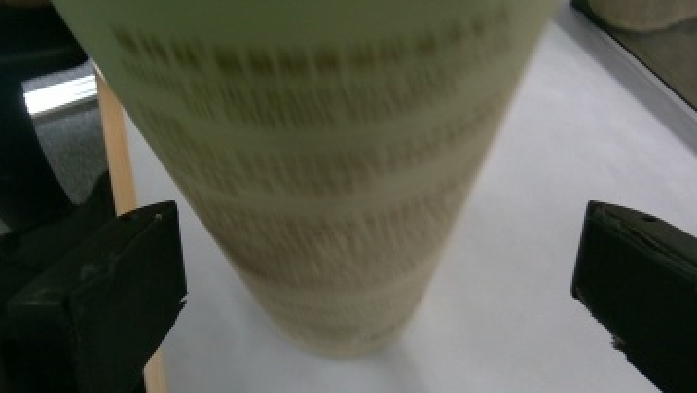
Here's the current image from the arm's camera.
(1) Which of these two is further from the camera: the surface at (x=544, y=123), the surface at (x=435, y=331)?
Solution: surface at (x=544, y=123)
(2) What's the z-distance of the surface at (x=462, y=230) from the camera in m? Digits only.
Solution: 0.212
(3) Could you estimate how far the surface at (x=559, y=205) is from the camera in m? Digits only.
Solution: 0.218
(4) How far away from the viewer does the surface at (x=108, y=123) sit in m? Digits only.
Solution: 0.263
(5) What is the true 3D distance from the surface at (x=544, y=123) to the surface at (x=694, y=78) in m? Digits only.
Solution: 0.082
